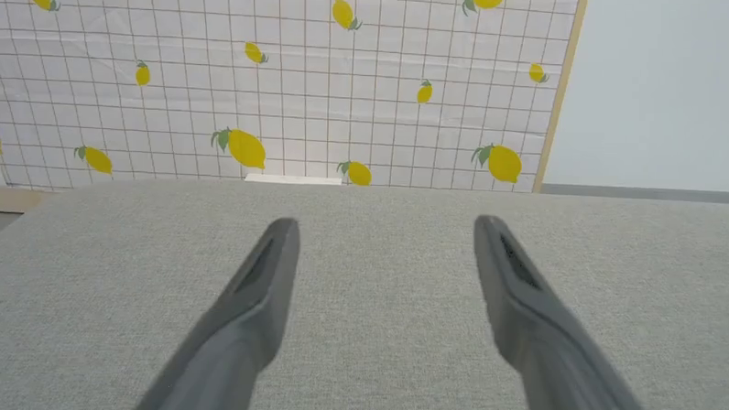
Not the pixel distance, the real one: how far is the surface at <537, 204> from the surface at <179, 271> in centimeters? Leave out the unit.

37

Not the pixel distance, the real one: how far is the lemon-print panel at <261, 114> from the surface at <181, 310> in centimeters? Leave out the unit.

72

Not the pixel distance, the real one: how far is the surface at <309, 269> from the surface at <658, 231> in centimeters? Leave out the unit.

35

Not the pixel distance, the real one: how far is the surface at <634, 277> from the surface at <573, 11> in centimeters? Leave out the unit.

72

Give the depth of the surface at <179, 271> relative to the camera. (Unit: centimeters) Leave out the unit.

35

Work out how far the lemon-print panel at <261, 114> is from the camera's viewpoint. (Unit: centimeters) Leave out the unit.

97

